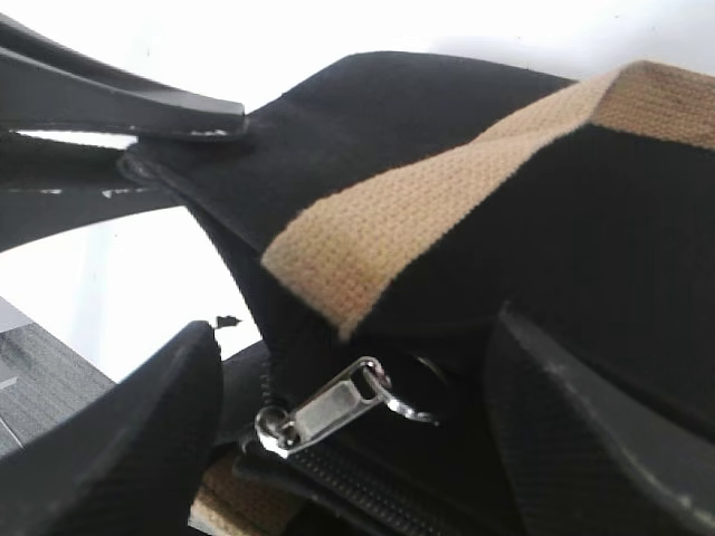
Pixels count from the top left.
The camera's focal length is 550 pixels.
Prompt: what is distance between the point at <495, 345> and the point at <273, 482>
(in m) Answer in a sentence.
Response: The estimated distance from the point at <273, 482> to the point at <495, 345> is 0.059m.

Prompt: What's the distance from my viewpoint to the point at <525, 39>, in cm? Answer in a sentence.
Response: The camera sees the point at <525, 39> at a depth of 25.2cm.

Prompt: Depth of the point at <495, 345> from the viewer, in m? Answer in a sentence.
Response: The z-distance from the camera to the point at <495, 345> is 0.112m.

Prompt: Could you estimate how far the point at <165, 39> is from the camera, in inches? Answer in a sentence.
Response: Seen from the camera, the point at <165, 39> lies at a depth of 13.9in.

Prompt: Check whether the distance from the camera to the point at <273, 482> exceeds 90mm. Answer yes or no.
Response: Yes

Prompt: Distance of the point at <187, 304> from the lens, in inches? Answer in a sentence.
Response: The point at <187, 304> is at a depth of 15.8in.

